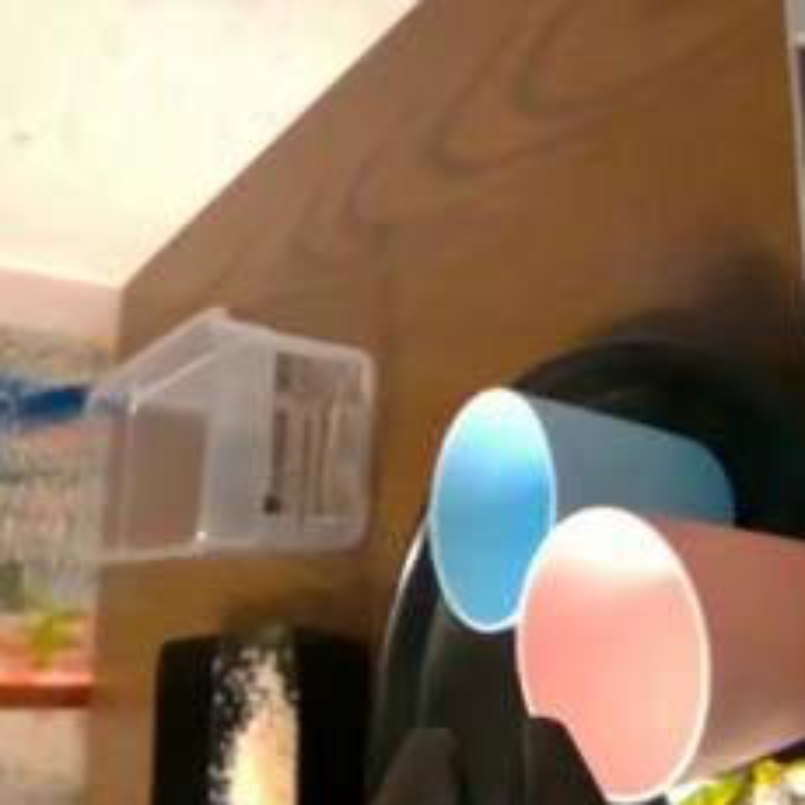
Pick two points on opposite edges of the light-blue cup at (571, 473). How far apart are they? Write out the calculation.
Physical size ≈ 8.8 cm
Opposite edges: (431, 540), (662, 431)
Apparent size = √((662 - 431)² + (540 - 431)²) = 255 px
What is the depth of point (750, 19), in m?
0.41
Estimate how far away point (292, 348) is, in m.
0.62
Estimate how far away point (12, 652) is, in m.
1.14
